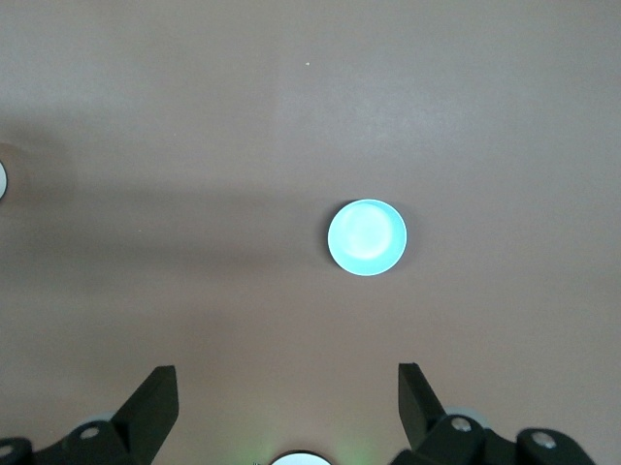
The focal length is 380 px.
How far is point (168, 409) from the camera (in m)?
0.141
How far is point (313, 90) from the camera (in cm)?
55.8
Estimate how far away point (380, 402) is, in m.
0.671
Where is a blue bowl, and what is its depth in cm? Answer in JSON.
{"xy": [367, 236], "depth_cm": 60.4}
